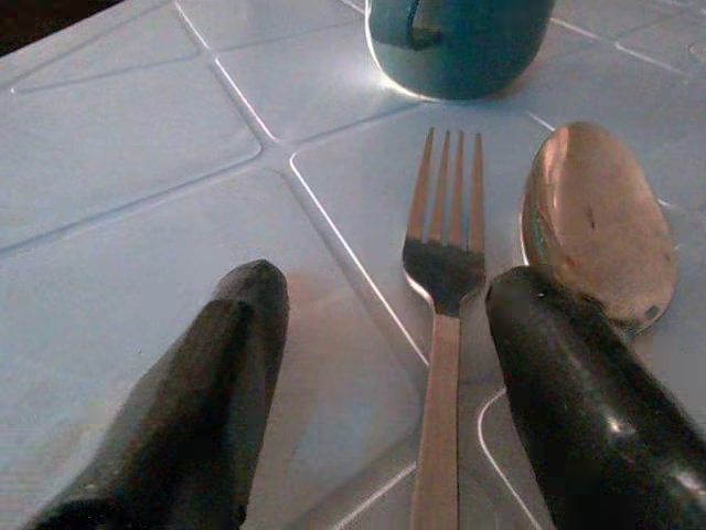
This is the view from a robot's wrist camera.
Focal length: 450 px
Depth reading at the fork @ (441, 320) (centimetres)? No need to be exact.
~11 centimetres
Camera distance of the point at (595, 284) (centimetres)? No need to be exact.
~11 centimetres
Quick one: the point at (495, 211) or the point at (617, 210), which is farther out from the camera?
the point at (495, 211)
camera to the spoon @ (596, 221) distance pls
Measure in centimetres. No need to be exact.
~12 centimetres
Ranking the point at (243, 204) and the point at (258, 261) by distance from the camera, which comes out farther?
the point at (243, 204)
